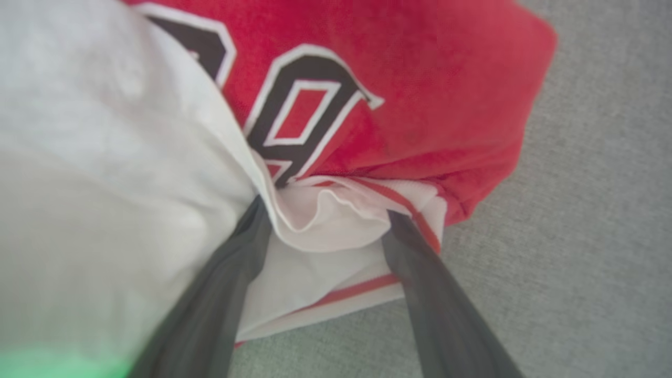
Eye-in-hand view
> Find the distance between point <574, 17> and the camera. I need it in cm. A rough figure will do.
8 cm.
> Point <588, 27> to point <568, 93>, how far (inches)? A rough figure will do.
1 in.
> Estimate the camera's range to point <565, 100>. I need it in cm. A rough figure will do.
8 cm.
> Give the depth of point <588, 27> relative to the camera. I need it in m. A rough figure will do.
0.08 m.
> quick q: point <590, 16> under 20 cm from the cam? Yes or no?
Yes.
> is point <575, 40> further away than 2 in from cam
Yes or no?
Yes.
